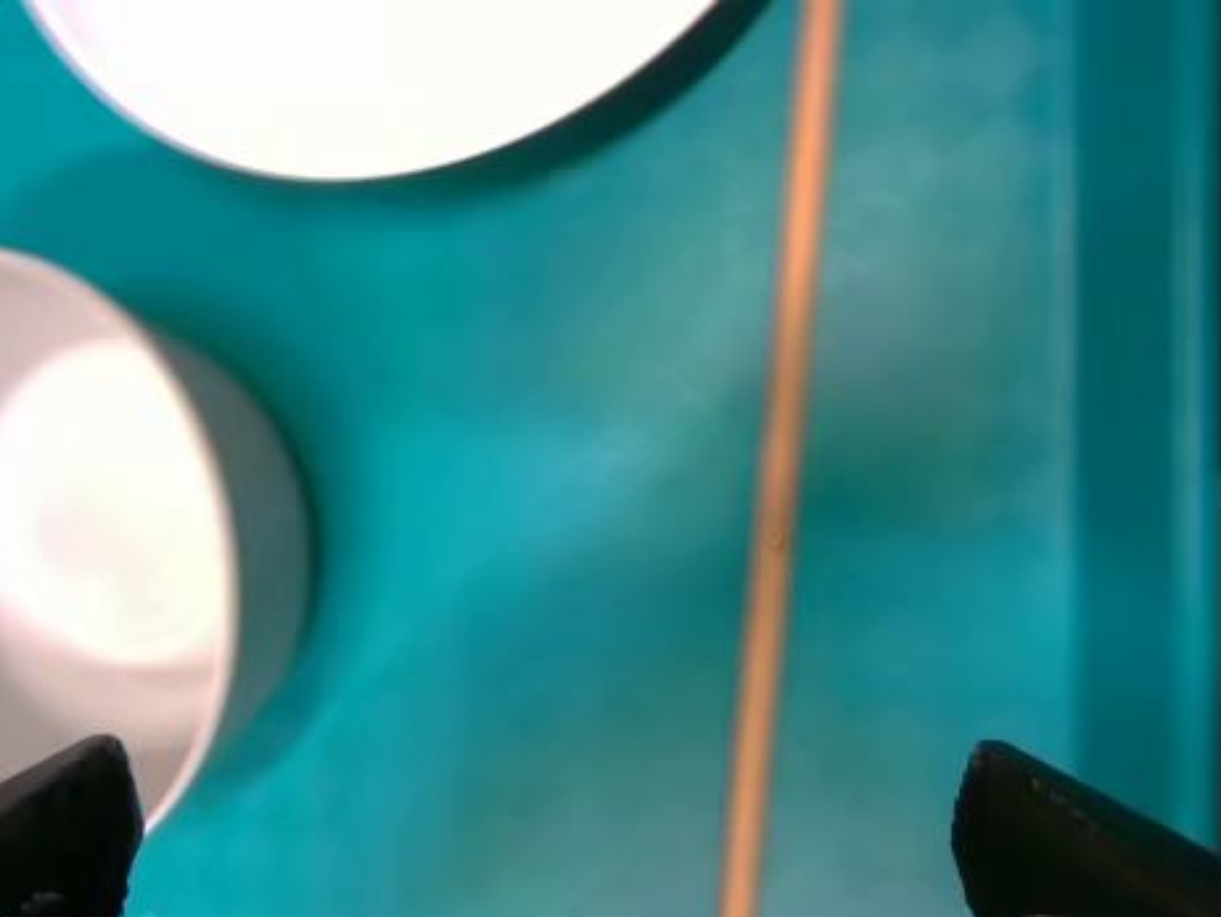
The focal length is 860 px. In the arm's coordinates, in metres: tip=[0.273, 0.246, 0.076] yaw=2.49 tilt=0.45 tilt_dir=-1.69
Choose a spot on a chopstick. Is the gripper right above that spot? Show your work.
Chopstick: at (770, 638)
Spot straight below the gripper: (640, 628)
Error right in the picture ≈ 0.026 m
Error up in the picture ≈ -0.001 m
Picture right, in the arm's axes = (cos(yaw), sin(yaw)) = (cos(2.49), sin(2.49)) = (-0.795, 0.606)
Picture up, in the arm's axes = (-sin(yaw), cos(yaw)) = (-0.606, -0.795)
Move = error right * picture right + error up * picture up = 0.026 * (-0.795, 0.606) + (-0.001) * (-0.606, -0.795) = (-0.020, 0.017) m
Target = tip + move = (0.273, 0.246) + (-0.020, 0.017) = (0.253, 0.263) m
Length of the move = sqrt((-0.020)^2 + 0.017^2) = 0.026 m
Lined up (within 0.02 m)? 0.026 >= 0.02, so no
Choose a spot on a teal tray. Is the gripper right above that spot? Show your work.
Teal tray: at (487, 321)
Spot straight below the gripper: (640, 628)
Error right in the picture ≈ -0.032 m
Error up in the picture ≈ 0.062 m
Picture right, in the arm's axes = (cos(yaw), sin(yaw)) = (cos(2.49), sin(2.49)) = (-0.795, 0.606)
Picture up, in the arm's axes = (-sin(yaw), cos(yaw)) = (-0.606, -0.795)
Move = error right * picture right + error up * picture up = -0.032 * (-0.795, 0.606) + 0.062 * (-0.606, -0.795) = (-0.012, -0.069) m
Target = tip + move = (0.273, 0.246) + (-0.012, -0.069) = (0.261, 0.177) m
Length of the move = sqrt((-0.012)^2 + (-0.069)^2) = 0.070 m
Lined up (within 0.02 m)? 0.070 >= 0.02, so no
